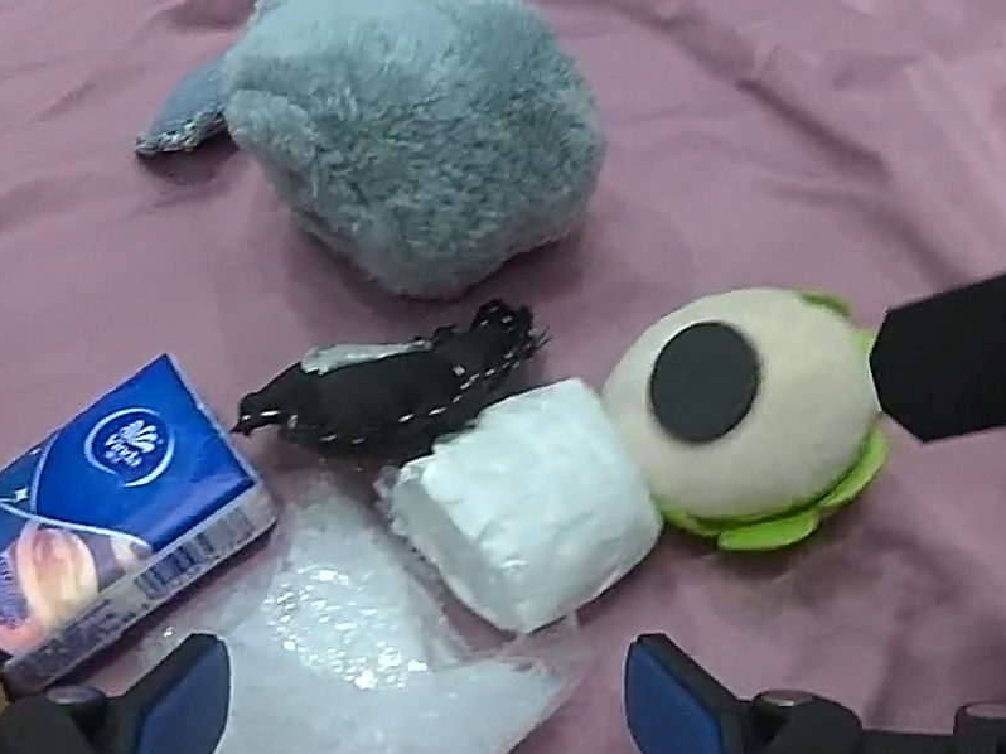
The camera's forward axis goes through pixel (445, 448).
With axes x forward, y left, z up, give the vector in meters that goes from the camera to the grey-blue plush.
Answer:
[0.189, 0.004, 0.058]
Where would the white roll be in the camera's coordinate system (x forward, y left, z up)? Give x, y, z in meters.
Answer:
[0.168, -0.018, -0.015]
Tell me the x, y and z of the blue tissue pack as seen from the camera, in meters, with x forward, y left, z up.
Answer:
[0.195, 0.068, -0.020]
